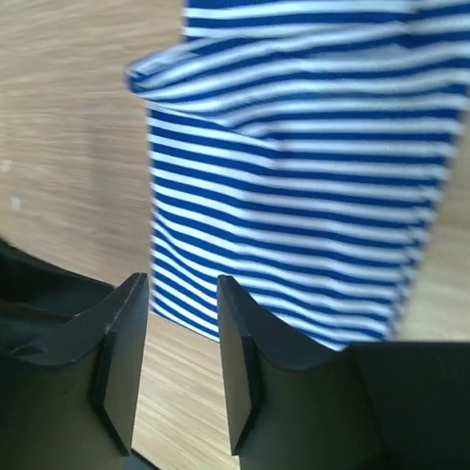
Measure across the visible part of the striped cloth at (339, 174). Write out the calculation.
Actual span ≈ 15.7 cm
Endpoints: (153, 174), (447, 174)
Span in the image = 447 − 153 = 294 px
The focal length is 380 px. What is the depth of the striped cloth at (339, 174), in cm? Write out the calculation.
Depth = focal length × actual span / span in the image = 380 × 15.7 / 294 = 20.3 cm
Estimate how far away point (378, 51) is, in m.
0.167
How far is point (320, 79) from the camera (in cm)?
17.9
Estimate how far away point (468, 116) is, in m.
0.161
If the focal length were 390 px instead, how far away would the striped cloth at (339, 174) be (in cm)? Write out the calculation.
Depth = focal length × actual span / span in the image = 390 × 15.7 / 294 = 20.8 cm
